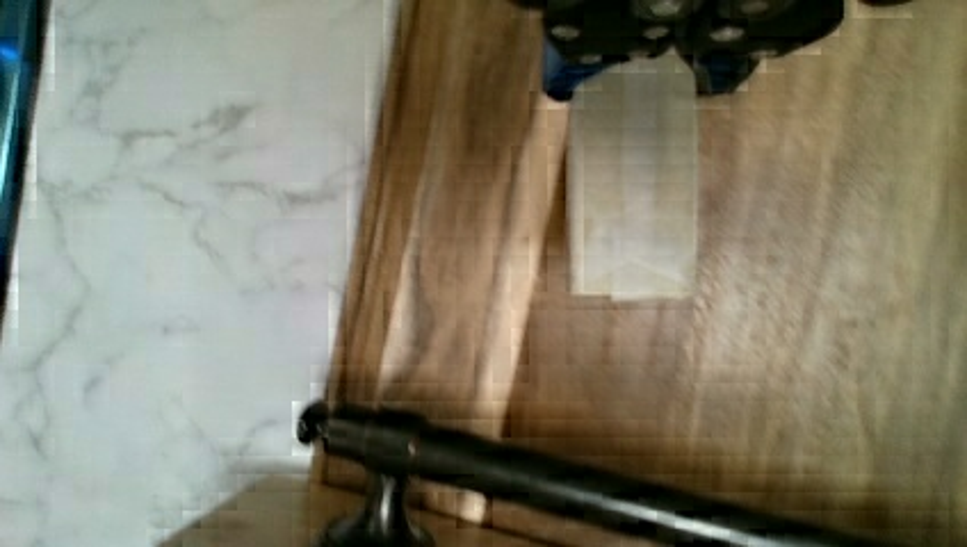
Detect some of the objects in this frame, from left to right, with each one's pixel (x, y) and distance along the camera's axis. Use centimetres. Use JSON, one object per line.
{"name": "blue object", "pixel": [23, 101], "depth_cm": 39.3}
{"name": "wooden tray", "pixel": [815, 368], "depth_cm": 31.0}

